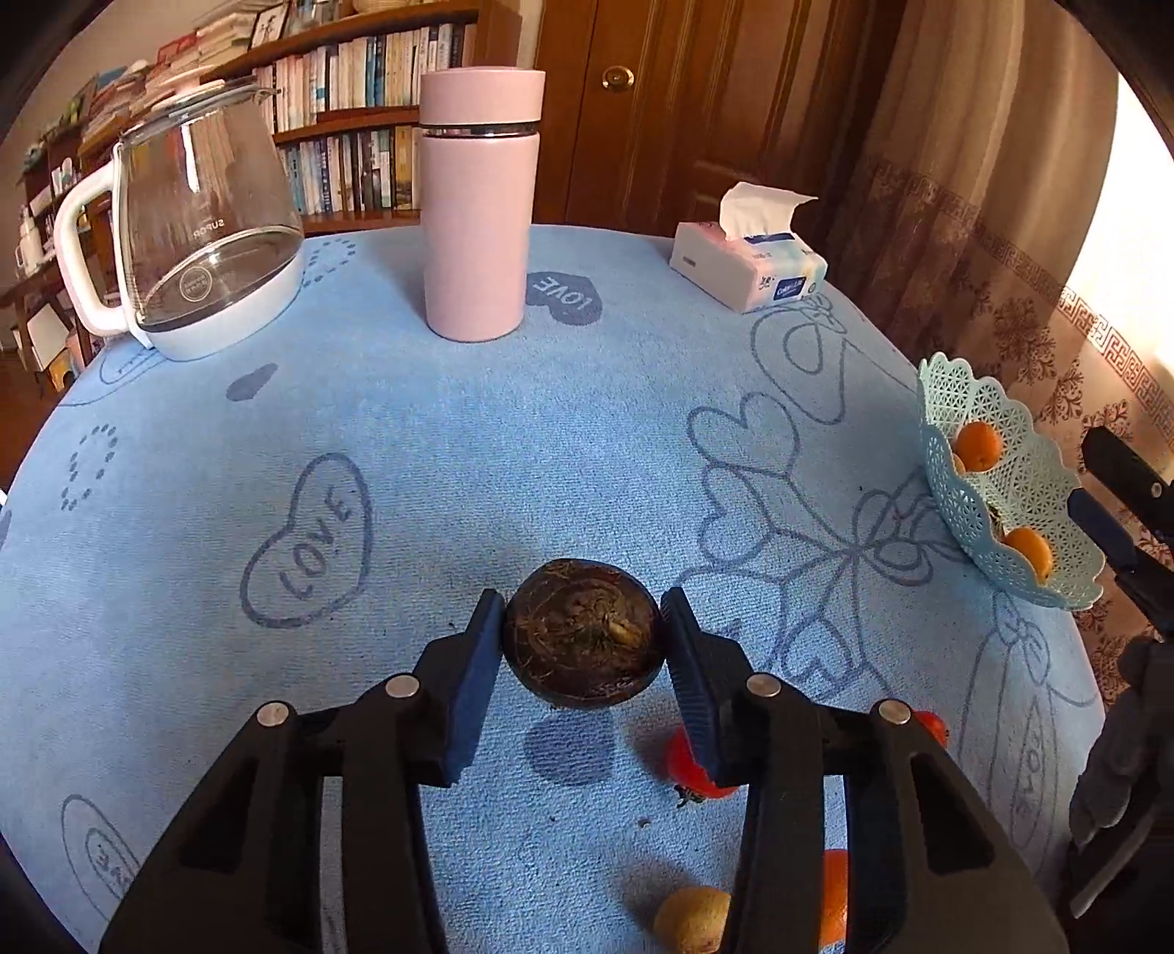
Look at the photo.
> What's the distance to the tissue box from the camera position in cm? Use a full sentence.
The distance from the camera to the tissue box comes out to 30.4 centimetres.
> Please check if the dark brown round fruit's width goes beyond 8 centimetres. Write 1 for yes and 0 for no.
0
> From the camera, how far is the pink flask in cm? Use a full sentence.
In camera coordinates, the pink flask has a depth of 19.6 centimetres.
> the depth at the dark brown round fruit in cm? Use a full sentence.
The range from the camera to the dark brown round fruit is 10.3 centimetres.
